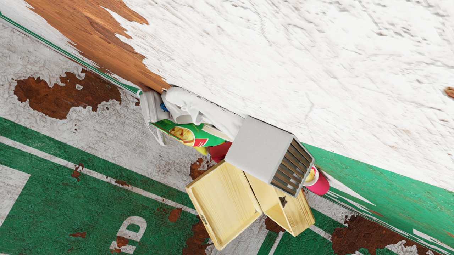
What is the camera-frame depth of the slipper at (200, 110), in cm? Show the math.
Edge pixels: (165, 94), (239, 130)
Physical size across the view: about 21.7 cm
Apparent size = sqrt((239 - 165)^2 + (130 - 94)^2) = 82 px
Focal length: about 330 px
Depth = focal length * physical size / apparent size = 330 * 21.7 / 82 = 87.3 cm
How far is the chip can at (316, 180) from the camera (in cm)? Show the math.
Edge pixels: (307, 176), (329, 188)
Physical size across the view: about 8.5 cm
Apparent size = sqrt((329 - 307)^2 + (188 - 176)^2) = 25 px
Depth = focal length * physical size / apparent size = 330 * 8.5 / 25 = 112.2 cm
